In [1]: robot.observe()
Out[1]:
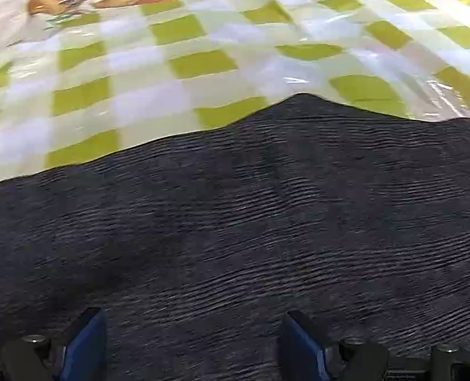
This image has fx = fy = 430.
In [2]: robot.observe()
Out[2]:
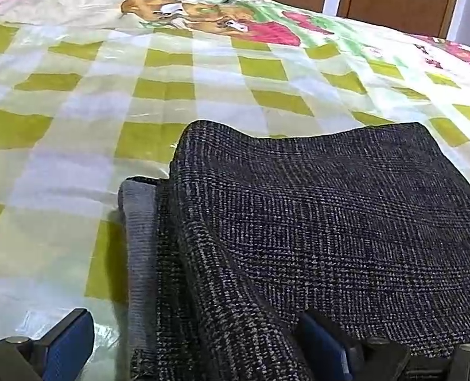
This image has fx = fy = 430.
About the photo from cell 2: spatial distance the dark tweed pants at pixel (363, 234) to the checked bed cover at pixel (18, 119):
0.254 m.
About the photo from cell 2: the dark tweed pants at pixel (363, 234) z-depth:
0.198 m.
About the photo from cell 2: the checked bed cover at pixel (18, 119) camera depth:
0.290 m.
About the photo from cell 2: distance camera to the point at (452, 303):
0.176 m.
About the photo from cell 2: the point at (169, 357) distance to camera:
0.141 m.
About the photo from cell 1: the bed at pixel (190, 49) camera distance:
0.404 m.
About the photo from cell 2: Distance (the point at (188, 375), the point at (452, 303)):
0.126 m.
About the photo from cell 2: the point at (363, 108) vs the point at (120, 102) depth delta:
0.115 m.
